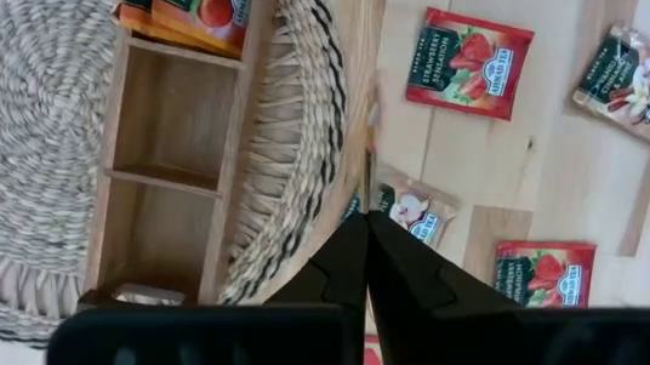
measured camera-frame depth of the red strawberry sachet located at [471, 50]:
273 mm
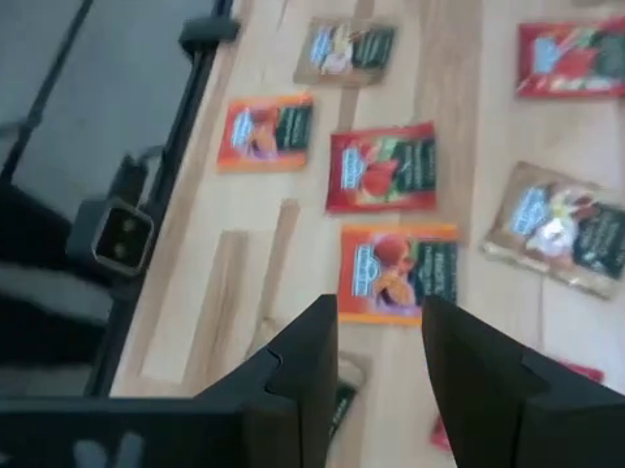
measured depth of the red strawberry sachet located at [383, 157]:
301 mm
